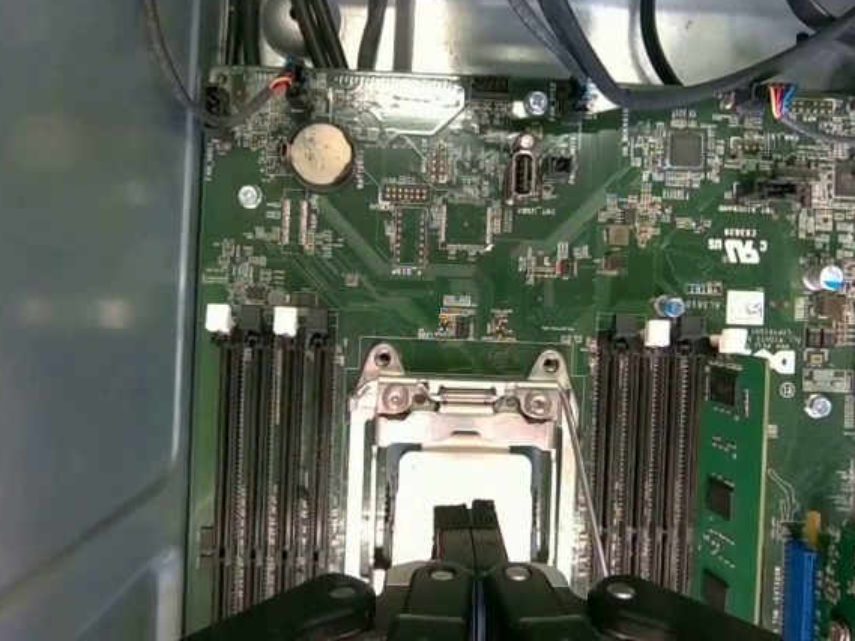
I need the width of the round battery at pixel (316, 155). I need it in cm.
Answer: The estimated width of the round battery at pixel (316, 155) is 2.1 cm.
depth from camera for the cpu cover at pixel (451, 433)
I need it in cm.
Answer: From the viewpoint of this photo, the cpu cover at pixel (451, 433) is 19.1 cm away.
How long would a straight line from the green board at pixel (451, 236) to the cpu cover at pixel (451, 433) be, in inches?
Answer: Taking depth into account, the green board at pixel (451, 236) and the cpu cover at pixel (451, 433) are 2.5 in apart.
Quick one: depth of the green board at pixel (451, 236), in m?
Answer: In camera coordinates, the green board at pixel (451, 236) has a depth of 0.199 m.
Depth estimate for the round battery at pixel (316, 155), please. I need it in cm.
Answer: The round battery at pixel (316, 155) lies at roughly 19.3 cm from the camera.
